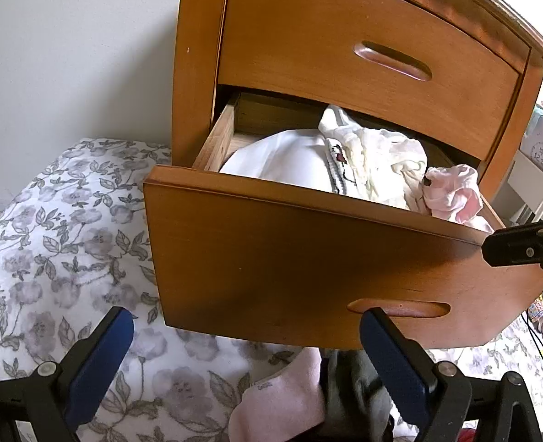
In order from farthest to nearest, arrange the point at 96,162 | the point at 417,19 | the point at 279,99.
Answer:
the point at 96,162 → the point at 279,99 → the point at 417,19

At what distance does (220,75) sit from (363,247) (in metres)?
0.24

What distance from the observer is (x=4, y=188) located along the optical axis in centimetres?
82.8

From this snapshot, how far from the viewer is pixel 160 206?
0.14 meters

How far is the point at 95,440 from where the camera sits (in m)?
0.20

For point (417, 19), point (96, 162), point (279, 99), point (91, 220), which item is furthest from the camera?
point (96, 162)

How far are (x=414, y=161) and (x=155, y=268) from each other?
29.4 cm

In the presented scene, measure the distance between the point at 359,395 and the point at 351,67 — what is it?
0.34m

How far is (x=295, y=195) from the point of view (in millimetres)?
140

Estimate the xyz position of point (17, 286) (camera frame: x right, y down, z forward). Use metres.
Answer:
(-0.402, 0.102, 0.302)

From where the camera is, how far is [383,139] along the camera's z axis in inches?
11.51

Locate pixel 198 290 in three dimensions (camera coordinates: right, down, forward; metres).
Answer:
(-0.050, 0.048, 0.183)

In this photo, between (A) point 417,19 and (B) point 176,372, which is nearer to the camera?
(A) point 417,19

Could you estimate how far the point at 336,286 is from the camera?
17.6 cm

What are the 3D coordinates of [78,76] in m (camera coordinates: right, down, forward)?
(-0.540, -0.424, 0.586)

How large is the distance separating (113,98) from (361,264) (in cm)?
77.4

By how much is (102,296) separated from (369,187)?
37.9 cm

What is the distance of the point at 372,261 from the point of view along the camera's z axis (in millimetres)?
160

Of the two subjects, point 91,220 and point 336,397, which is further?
point 91,220

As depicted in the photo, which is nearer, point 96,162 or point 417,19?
point 417,19

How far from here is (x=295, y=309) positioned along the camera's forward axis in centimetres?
19.4

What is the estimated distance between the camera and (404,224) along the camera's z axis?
14.4cm

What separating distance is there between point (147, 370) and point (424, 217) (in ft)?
1.09
